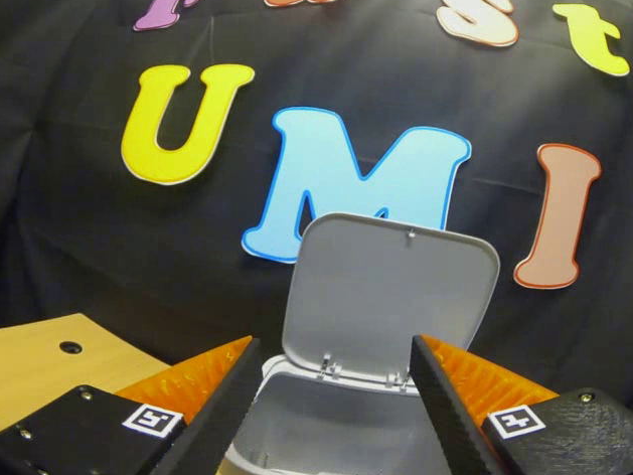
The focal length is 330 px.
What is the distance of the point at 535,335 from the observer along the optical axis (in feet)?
1.608

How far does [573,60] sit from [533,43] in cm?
10.2

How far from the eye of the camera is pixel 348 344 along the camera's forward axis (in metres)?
0.327

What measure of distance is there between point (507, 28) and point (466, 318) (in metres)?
0.659

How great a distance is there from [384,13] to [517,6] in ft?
1.097

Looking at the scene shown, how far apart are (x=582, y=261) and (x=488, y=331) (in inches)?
9.49

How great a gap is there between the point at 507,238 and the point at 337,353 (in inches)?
14.30

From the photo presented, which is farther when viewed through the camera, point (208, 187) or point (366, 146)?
point (208, 187)

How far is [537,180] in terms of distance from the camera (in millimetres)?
455

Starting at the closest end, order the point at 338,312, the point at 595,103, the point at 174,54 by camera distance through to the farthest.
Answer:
the point at 338,312 < the point at 595,103 < the point at 174,54

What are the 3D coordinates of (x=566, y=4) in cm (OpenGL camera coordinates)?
(61.3, 63.2, -39.0)

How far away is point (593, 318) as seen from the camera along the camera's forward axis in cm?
45.5

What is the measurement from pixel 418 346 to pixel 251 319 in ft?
1.577

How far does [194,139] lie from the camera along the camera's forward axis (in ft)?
1.876

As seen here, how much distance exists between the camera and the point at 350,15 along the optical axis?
1.691ft

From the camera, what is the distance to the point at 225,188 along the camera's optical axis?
0.566m

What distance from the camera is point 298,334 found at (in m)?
0.335

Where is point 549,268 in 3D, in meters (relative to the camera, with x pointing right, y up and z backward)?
(0.421, -0.077, -0.471)

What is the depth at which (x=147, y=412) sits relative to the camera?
7.4 centimetres

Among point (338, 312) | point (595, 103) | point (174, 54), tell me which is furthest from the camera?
point (174, 54)

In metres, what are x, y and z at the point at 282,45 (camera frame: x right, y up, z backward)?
(-0.078, 0.439, -0.544)
